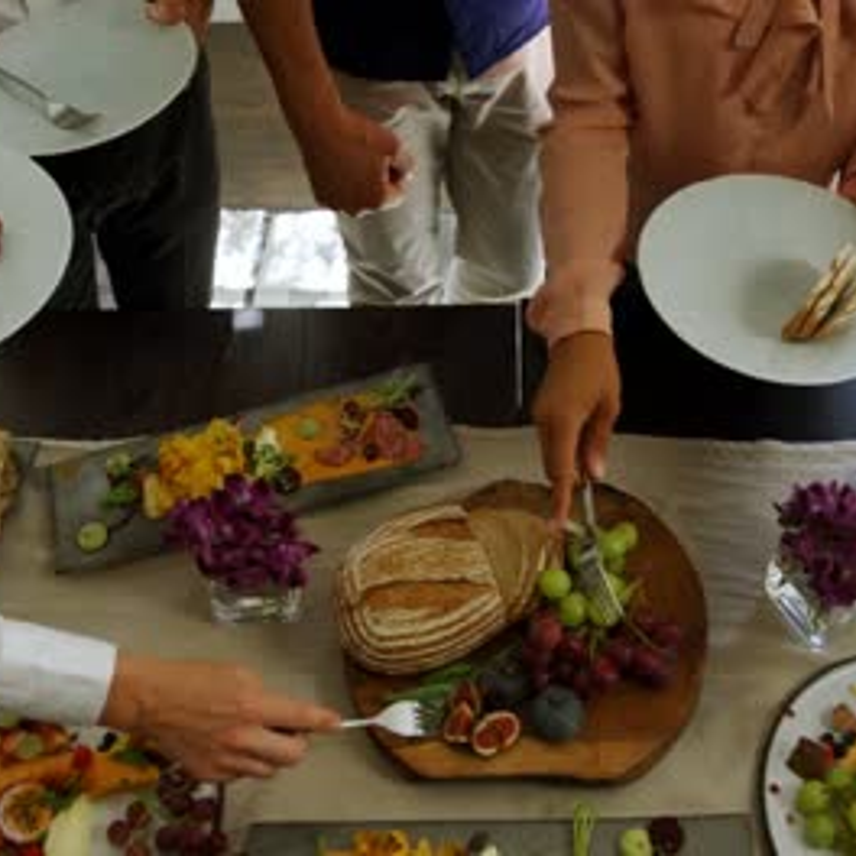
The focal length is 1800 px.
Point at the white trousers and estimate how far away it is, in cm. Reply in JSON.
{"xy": [465, 176], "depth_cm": 224.0}
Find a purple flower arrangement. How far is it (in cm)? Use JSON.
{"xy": [241, 536], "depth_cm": 150.0}
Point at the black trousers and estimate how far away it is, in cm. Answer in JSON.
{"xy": [721, 390], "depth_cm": 172.2}
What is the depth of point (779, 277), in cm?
161.6
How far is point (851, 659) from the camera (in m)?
1.502
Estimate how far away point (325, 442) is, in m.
1.655
